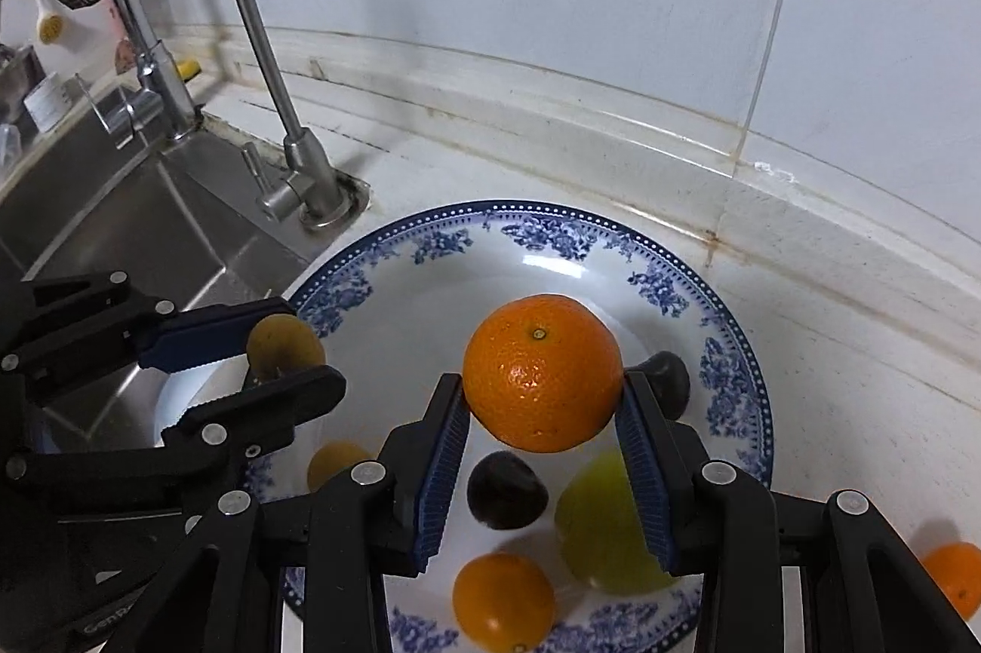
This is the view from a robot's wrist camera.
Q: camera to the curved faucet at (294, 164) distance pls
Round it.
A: 9 in
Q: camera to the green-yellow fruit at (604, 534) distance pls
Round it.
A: 4 in
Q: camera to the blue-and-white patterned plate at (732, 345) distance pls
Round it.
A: 7 in
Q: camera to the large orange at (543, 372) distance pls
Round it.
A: 4 in
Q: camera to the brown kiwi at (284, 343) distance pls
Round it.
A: 5 in
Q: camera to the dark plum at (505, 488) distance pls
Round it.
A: 5 in
